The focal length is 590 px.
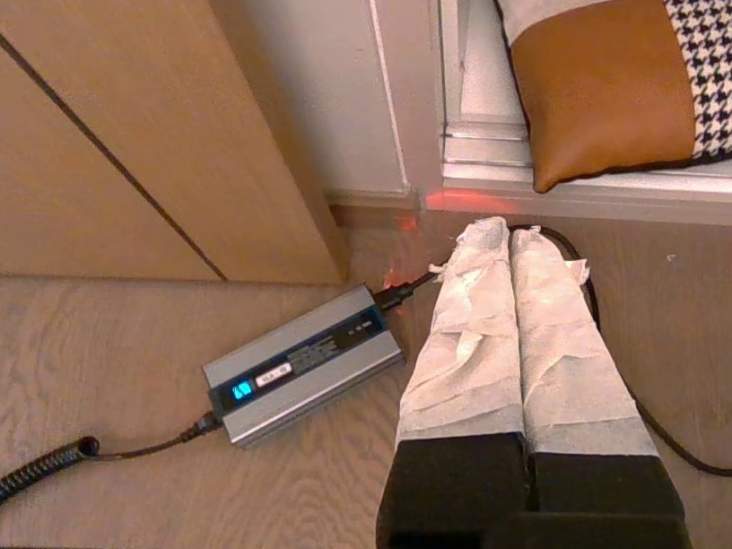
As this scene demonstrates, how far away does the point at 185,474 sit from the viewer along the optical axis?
74.6 cm

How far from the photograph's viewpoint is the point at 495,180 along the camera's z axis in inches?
30.27

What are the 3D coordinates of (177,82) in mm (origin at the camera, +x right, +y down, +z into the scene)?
(-139, -144, 455)

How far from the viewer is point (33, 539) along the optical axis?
0.741 meters

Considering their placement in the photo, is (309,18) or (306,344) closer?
(309,18)

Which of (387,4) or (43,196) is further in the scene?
(43,196)

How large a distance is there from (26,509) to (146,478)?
0.144m

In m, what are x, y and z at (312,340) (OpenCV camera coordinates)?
(-0.062, 0.080, 0.732)

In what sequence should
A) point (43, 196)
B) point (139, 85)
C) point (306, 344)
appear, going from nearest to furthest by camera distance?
point (139, 85) → point (43, 196) → point (306, 344)

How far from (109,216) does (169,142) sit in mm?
185

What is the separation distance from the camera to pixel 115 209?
65.5cm

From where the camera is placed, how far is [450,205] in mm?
827

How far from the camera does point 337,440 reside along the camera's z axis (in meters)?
0.730

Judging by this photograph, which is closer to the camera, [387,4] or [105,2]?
[105,2]

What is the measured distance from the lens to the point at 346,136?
2.268ft

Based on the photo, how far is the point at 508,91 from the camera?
81.3 cm

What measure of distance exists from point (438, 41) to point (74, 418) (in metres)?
0.645

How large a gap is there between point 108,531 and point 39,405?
0.195 metres

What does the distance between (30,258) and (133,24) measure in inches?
19.70

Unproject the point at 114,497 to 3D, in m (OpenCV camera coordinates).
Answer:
(-0.297, 0.267, 0.749)

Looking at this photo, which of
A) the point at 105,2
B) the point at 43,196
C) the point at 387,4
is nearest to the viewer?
the point at 105,2

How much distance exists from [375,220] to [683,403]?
47.2cm

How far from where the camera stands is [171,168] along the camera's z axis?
0.567 m
